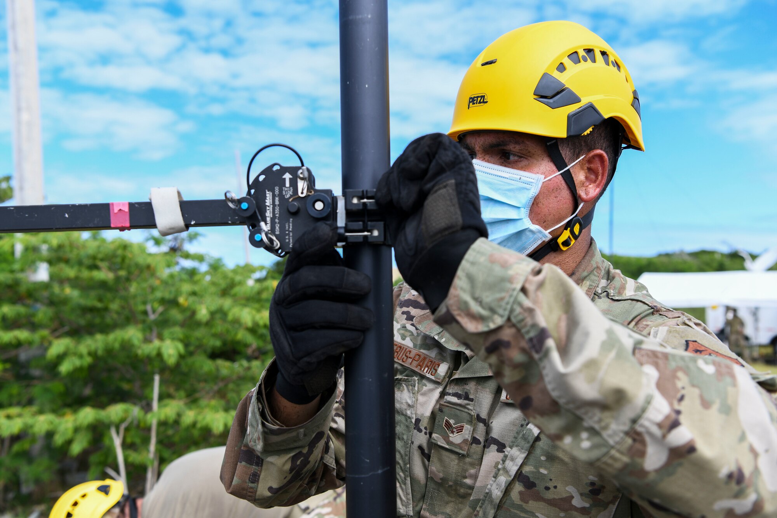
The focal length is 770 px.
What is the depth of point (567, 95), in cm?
108.9
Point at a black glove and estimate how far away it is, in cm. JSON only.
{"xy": [314, 316], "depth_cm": 81.8}
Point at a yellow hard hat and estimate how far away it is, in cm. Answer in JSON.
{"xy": [547, 85], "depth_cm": 109.5}
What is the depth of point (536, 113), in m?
1.08
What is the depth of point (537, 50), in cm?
111.7
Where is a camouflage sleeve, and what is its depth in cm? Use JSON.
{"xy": [284, 450], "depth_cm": 97.5}
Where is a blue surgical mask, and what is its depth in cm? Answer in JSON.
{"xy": [512, 205], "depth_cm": 105.4}
